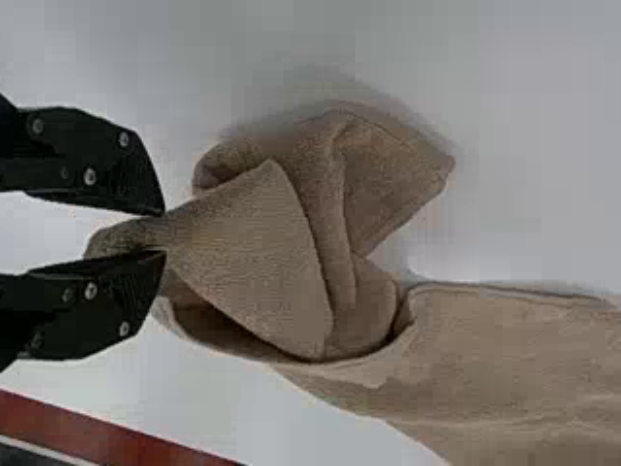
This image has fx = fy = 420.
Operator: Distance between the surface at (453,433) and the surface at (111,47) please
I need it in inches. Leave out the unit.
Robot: 17.2
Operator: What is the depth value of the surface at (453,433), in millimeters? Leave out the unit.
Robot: 416
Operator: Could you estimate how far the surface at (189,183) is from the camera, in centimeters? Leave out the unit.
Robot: 29.5
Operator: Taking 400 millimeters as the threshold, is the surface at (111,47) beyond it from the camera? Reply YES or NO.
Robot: NO
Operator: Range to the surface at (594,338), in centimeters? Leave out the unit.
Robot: 32.8
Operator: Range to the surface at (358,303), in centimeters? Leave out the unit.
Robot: 29.2
